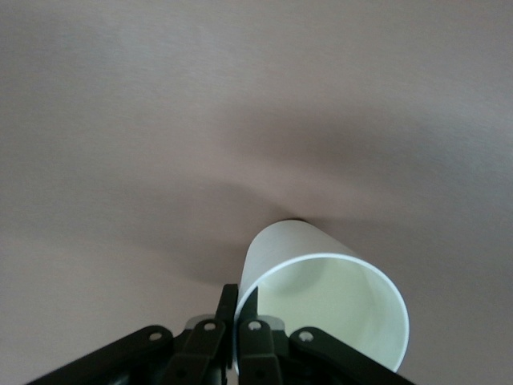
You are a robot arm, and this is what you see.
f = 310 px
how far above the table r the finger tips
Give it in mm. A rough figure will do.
56
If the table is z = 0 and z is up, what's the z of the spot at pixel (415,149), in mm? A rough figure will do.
0
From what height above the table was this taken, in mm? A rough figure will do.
193
